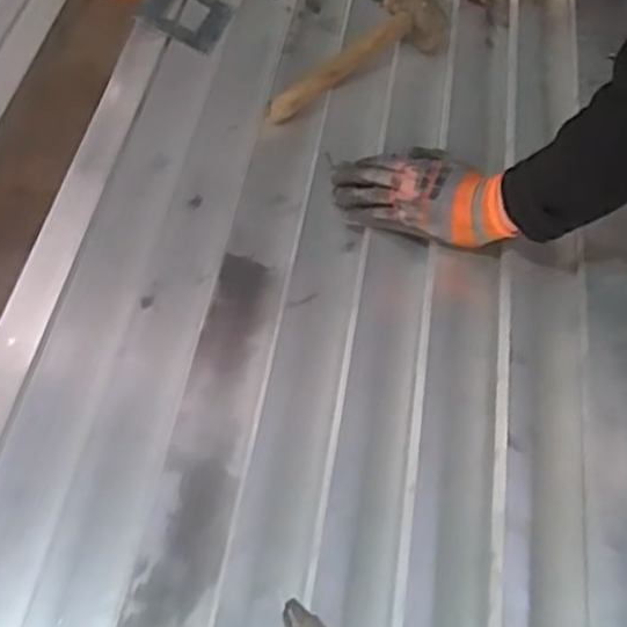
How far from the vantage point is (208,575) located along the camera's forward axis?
2.159 feet

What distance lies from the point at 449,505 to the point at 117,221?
472mm

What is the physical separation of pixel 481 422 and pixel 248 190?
0.37 meters

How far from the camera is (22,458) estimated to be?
27.48 inches

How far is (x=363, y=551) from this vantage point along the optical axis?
0.66 m

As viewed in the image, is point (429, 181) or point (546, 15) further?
point (546, 15)

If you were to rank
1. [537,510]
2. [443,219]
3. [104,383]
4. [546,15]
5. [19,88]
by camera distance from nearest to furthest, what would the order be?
[537,510]
[104,383]
[443,219]
[19,88]
[546,15]

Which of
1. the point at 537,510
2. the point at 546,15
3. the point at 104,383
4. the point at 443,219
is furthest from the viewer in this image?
the point at 546,15

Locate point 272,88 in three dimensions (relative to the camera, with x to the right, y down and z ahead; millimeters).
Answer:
(-52, -289, 998)

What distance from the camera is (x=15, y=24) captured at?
3.696 feet

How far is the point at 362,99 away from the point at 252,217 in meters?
0.24

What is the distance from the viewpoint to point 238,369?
0.78 m

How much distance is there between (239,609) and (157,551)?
0.09m

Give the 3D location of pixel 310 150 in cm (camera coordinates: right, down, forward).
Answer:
(-0.4, -19.8, 94.2)

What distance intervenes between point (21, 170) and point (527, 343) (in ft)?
2.09

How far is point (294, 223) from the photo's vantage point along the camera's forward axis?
0.88 m

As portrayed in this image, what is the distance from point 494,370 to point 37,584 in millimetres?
469

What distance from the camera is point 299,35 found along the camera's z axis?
1.09 metres

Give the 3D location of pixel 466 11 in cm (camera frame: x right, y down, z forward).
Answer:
(21.9, -43.3, 112.5)

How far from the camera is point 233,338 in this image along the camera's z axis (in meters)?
0.79

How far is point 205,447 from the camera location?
720mm

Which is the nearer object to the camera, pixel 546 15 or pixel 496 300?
pixel 496 300

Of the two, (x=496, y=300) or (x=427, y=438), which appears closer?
(x=427, y=438)
